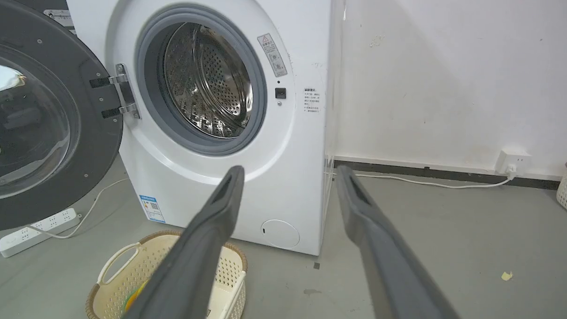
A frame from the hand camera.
[INFO] the door at column 40, row 120 distance from viewpoint (millimetres): 470
[INFO] viewer distance to the surface at column 523, row 185 (millimetres): 892
[INFO] less depth (the surface at column 493, row 209 vs the surface at column 35, row 97): surface at column 35, row 97
[INFO] depth to the surface at column 321, row 232 (millimetres): 618
[INFO] distance camera to the surface at column 182, row 47 (millimetres): 633
[INFO] d(the surface at column 35, row 97, the door at column 40, row 120) (millimetres): 53
